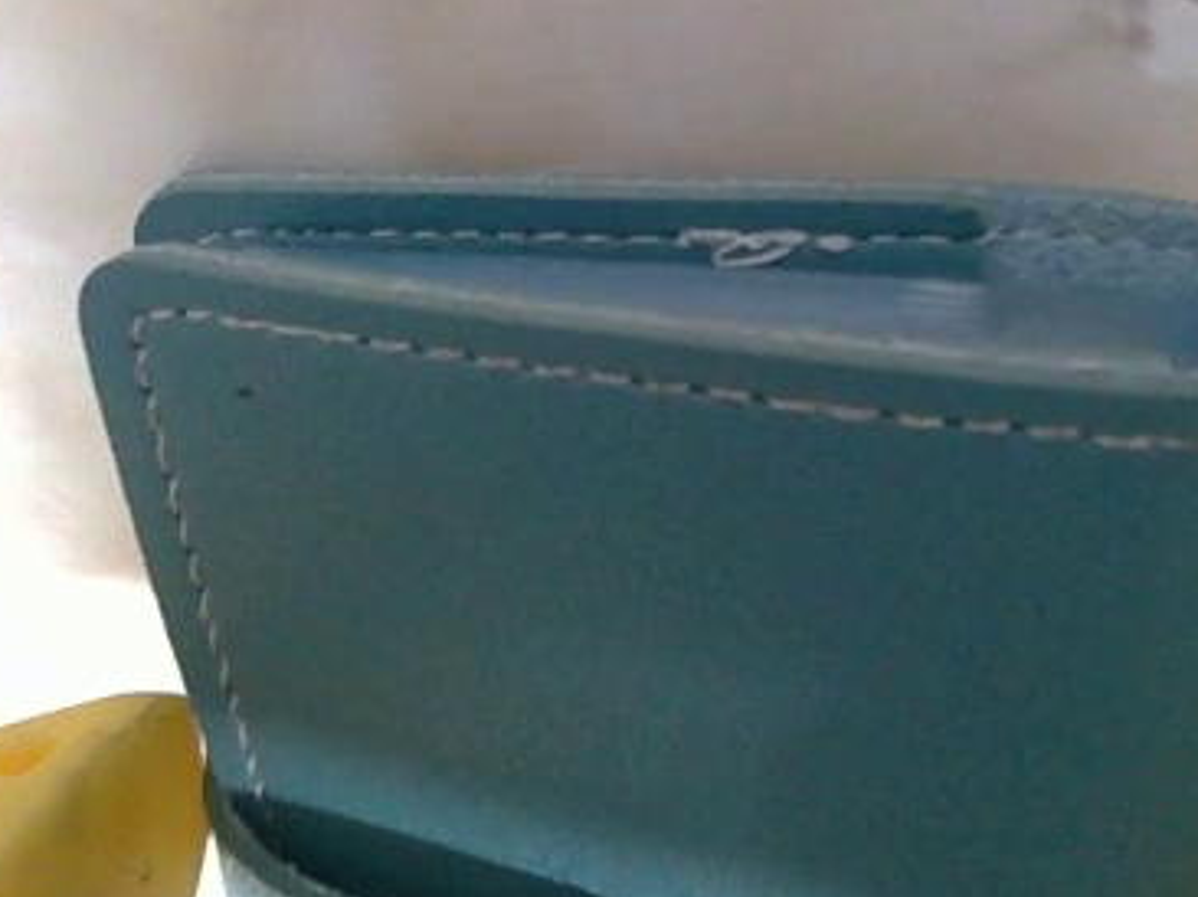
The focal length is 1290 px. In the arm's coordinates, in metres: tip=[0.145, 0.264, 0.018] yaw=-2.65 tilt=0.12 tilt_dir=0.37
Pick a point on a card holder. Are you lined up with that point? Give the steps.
Card holder: at (751, 610)
Where the gripper would land: (693, 752)
Offset right in the image ≈ 0.004 m
Offset up in the image ≈ 0.025 m
Image right, in the arm's axes = (cos(yaw), sin(yaw)) = (cos(-2.65), sin(-2.65)) = (-0.882, -0.472)
Image up, in the arm's axes = (-sin(yaw), cos(yaw)) = (0.472, -0.882)
Move = offset right × image right + offset up × image up = 0.004 × (-0.882, -0.472) + 0.025 × (0.472, -0.882) = (0.008, -0.024) m
Goal = tip + move = (0.145, 0.264) + (0.008, -0.024) = (0.153, 0.240) m
Length of the move = √(0.008² + (-0.024)²) = 0.025 m
Lined up (within 0.02 m)? 0.025 ≥ 0.02, so no
